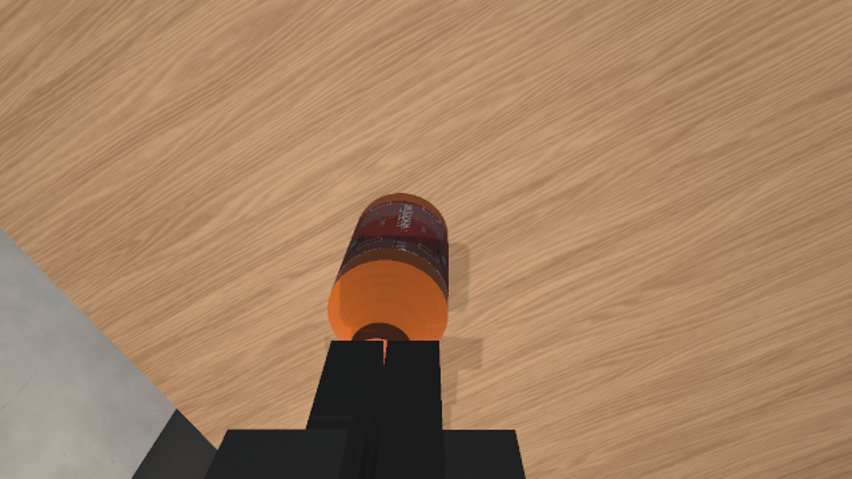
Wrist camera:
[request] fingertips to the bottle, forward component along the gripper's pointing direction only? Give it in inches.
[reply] 5.9 inches from the fingertips.
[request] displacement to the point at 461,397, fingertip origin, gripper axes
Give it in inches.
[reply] Go 1.4 inches to the right, 8.4 inches down and 10.3 inches forward.
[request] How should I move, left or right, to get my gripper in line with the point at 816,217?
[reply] Going by the photo, right.
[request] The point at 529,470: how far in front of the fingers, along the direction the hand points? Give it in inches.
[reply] Roughly 10.4 inches.
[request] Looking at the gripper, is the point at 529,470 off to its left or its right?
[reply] Going by the photo, right.
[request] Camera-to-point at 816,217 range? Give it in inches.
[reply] Somewhere near 14.4 inches.
